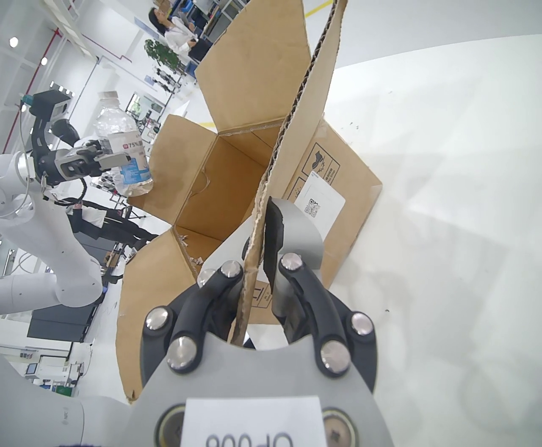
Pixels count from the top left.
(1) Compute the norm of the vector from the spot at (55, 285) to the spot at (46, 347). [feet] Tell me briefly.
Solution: About 21.5 ft, straight-line.
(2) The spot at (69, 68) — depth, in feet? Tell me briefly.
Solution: It's about 16.8 ft away.
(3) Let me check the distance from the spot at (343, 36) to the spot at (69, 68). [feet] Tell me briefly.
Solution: Roughly 24.6 ft in a straight line.
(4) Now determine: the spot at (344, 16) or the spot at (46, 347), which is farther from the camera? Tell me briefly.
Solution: The spot at (46, 347) is farther.
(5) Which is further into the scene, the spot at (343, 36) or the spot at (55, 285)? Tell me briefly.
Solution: I think the spot at (343, 36).
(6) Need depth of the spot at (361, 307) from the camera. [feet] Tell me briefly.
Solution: Roughly 0.8 ft.
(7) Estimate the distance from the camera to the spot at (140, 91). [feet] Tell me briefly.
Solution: That's 19.2 ft.
